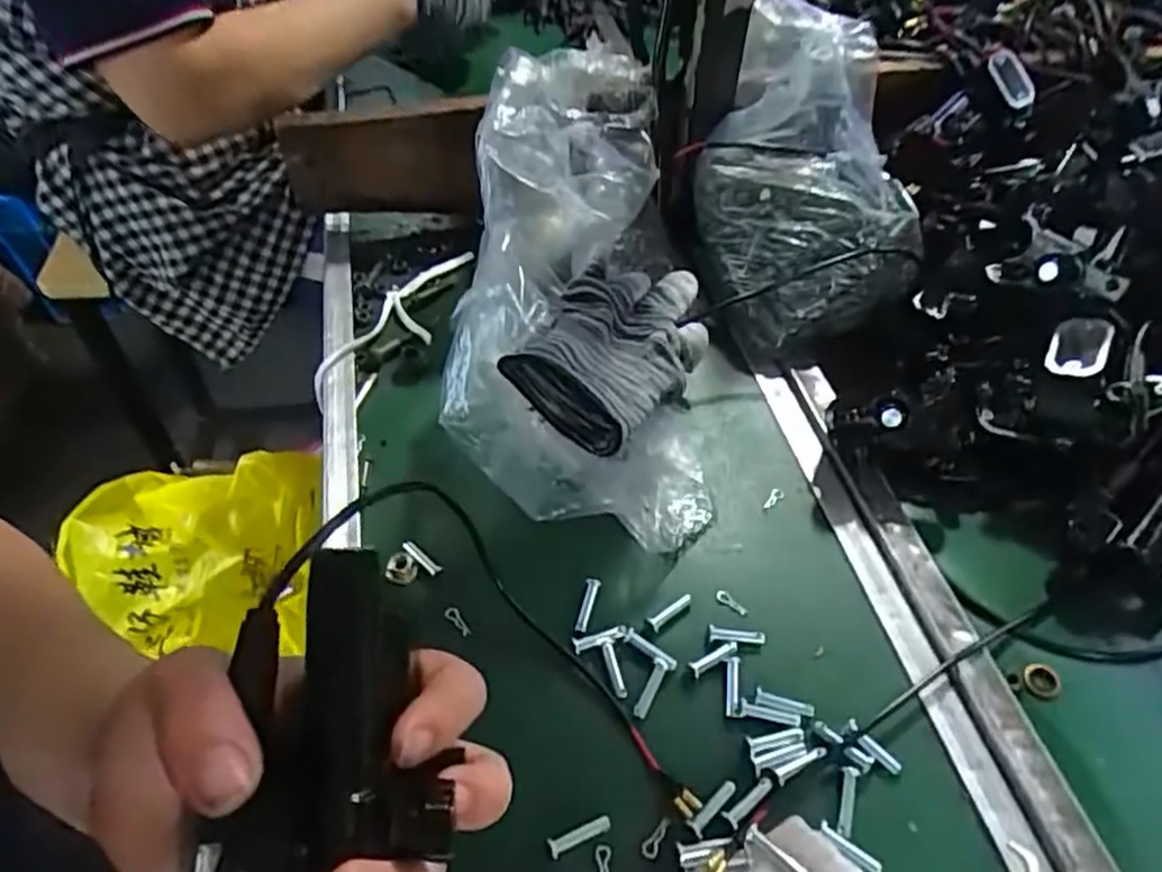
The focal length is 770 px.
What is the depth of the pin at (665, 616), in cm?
38.0
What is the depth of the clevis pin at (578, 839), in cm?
31.5
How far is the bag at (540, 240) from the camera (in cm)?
45.5
